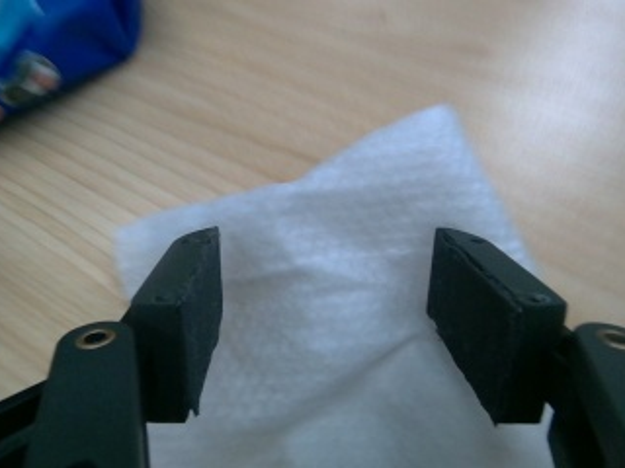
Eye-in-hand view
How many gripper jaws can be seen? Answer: Two jaws
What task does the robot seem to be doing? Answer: It seems to be picking up or handling a thin white sheet on a wooden-looking surface.
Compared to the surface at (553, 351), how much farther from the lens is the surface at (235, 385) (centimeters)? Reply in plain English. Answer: How much farther the surface at (235, 385) is than the surface at (553, 351) from the camera: 2.4 cm.
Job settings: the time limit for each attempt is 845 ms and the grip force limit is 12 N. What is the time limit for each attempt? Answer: The time limit for each attempt is 845 ms.
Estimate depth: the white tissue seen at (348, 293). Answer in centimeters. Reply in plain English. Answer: The camera depth at the white tissue seen at (348, 293) is 10.6 cm.
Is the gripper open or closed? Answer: The gripper is open, with a wide gap between its jaws.
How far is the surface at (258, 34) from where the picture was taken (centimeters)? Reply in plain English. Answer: Looking through the camera, the surface at (258, 34) is about 19.0 cm away.
